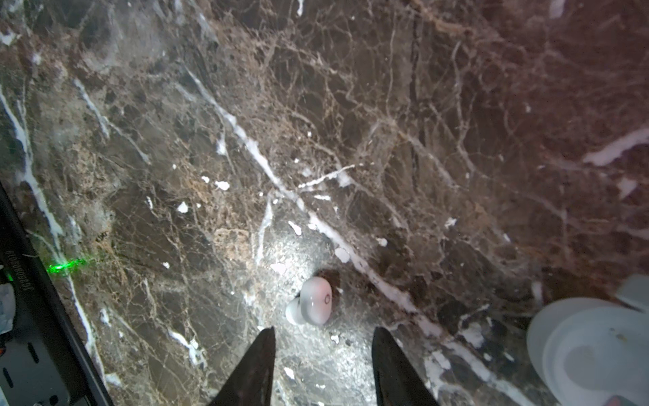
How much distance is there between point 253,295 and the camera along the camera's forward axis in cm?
13.0

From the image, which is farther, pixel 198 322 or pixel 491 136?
pixel 198 322

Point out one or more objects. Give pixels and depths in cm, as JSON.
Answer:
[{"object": "white charging case", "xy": [590, 352], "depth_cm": 8.0}, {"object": "white earbud", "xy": [312, 300], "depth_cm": 11.2}]

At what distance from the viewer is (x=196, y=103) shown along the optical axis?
13.2cm

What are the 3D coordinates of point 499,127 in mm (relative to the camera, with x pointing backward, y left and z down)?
(-97, -75, -33)

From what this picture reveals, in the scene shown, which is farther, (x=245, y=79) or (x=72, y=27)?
(x=72, y=27)

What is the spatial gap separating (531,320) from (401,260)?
5.7cm

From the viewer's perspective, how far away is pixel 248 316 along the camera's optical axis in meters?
0.131

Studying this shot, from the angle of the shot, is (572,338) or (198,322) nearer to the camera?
(572,338)

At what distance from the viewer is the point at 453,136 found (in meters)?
0.101

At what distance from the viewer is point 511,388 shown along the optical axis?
0.101m

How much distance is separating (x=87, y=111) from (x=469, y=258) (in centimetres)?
24.5

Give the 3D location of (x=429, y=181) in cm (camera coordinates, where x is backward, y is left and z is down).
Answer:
(-10.4, -4.9, -1.2)

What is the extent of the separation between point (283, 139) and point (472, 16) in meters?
0.097

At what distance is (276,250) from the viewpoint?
4.92 inches

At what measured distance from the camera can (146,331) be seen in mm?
151

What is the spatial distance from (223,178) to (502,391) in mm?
169

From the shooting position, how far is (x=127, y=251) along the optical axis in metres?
0.152
